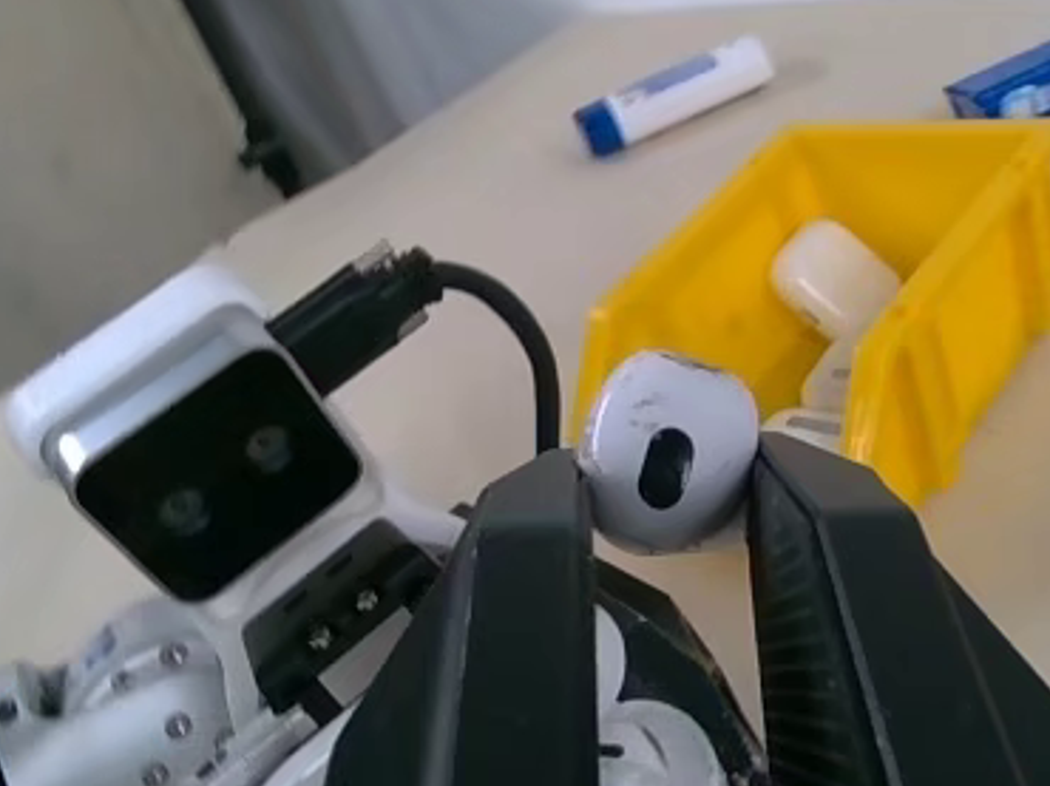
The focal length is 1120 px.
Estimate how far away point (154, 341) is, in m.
0.19
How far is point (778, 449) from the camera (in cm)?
9.7
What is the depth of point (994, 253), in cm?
36.2
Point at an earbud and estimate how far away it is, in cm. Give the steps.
Location: (671, 427)
Edges: (642, 552), (690, 362)
Span in pixels = √((690 − 642)² + (552 − 362)²) = 196 px
Physical span ≈ 1.8 cm
Distance from the camera = focal length × physical span / span in pixels = 1120 × 1.8 / 196 = 10.3 cm
